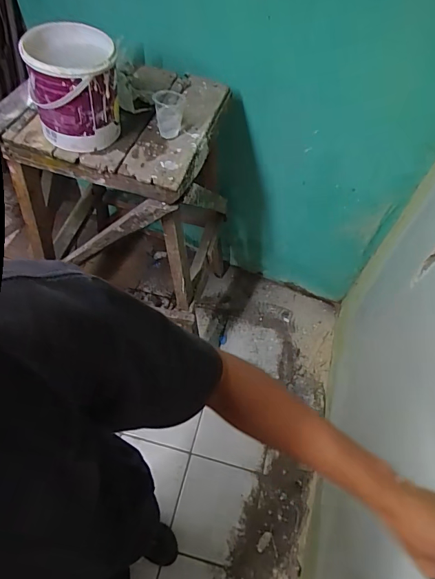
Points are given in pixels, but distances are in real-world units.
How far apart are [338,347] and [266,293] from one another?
1.551 ft

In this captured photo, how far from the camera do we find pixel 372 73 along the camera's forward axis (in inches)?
40.99

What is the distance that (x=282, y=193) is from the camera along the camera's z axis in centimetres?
153.2

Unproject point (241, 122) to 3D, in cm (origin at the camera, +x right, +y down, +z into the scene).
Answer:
(7.4, -52.4, 124.0)

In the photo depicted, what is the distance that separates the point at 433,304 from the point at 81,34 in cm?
111.3

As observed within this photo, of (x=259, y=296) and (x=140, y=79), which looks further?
(x=259, y=296)

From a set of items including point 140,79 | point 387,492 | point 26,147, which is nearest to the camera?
point 387,492

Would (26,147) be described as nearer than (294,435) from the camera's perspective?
No

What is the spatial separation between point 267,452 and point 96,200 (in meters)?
1.18

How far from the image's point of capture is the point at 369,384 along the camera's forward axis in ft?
4.28

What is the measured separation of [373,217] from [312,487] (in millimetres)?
1000

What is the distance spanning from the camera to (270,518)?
139.2cm

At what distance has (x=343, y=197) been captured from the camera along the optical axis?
4.529 feet

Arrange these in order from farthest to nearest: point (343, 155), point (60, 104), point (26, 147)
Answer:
1. point (343, 155)
2. point (26, 147)
3. point (60, 104)

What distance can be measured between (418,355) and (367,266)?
44.1 cm

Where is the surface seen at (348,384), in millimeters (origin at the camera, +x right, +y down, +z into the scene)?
(450, 327, 1359)

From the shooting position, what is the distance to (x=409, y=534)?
0.41 meters

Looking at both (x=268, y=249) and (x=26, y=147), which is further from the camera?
(x=268, y=249)

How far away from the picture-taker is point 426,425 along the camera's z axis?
1.15m

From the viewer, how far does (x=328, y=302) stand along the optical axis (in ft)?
6.00

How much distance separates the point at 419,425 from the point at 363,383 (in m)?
0.21

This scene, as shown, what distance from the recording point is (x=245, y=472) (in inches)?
57.36

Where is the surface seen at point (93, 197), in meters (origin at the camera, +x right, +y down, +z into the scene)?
(-0.494, -0.365, 1.576)
